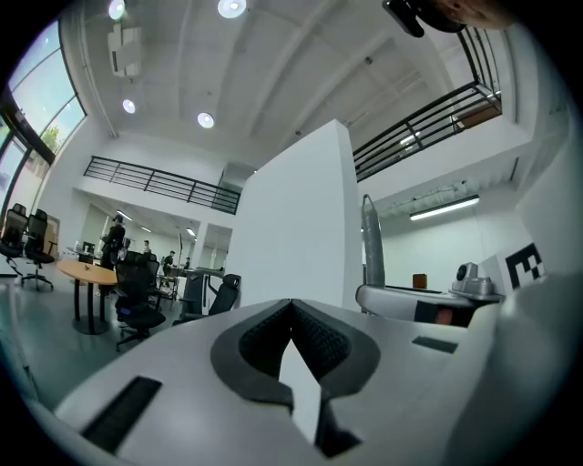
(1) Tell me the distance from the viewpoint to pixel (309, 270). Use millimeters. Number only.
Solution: 532
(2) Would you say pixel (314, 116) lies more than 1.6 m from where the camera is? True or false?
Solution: True.
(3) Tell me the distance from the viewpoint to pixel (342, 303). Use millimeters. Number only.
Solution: 358
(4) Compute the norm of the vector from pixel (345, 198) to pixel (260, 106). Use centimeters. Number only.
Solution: 546.9
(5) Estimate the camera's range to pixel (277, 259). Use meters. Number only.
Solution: 0.829
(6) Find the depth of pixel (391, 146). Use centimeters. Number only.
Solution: 182.5
